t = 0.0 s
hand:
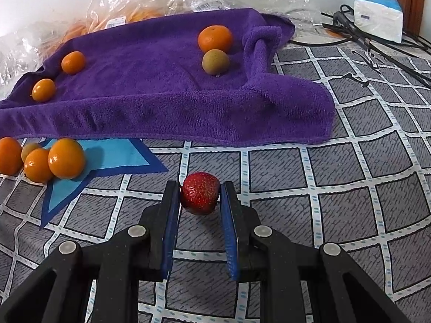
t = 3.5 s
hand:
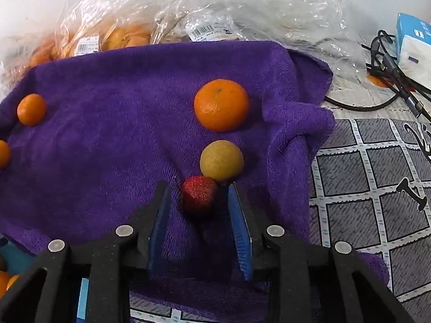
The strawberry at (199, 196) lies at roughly 4.7in from the camera.
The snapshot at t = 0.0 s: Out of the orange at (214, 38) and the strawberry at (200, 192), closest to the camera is the strawberry.
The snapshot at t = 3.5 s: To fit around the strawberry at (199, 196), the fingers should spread 0.7in.
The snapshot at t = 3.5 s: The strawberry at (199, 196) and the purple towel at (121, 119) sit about 4.6in from each other.
